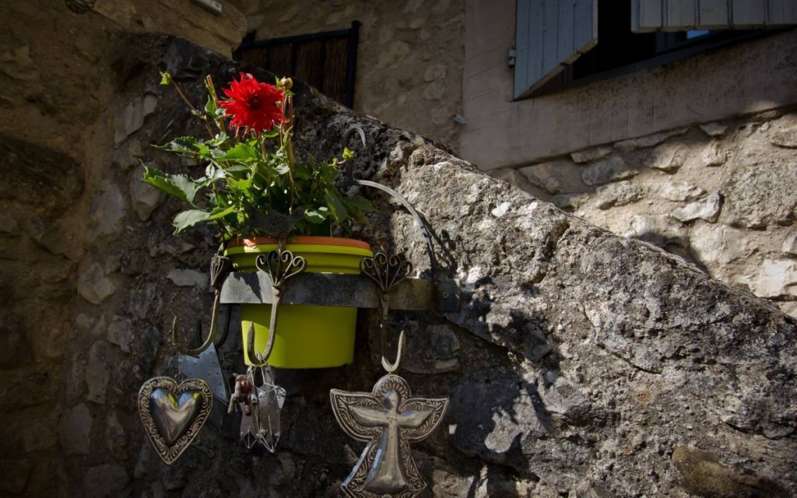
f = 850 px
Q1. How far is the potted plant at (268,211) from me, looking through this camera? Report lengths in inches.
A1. 41.6in

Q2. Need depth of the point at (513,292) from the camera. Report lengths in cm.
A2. 106.0cm

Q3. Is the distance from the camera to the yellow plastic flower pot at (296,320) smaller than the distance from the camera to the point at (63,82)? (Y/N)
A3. Y

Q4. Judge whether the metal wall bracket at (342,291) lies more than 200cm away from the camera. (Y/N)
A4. N

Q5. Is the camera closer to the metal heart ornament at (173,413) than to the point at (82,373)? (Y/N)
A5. Y

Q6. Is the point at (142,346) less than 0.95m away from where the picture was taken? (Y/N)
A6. N

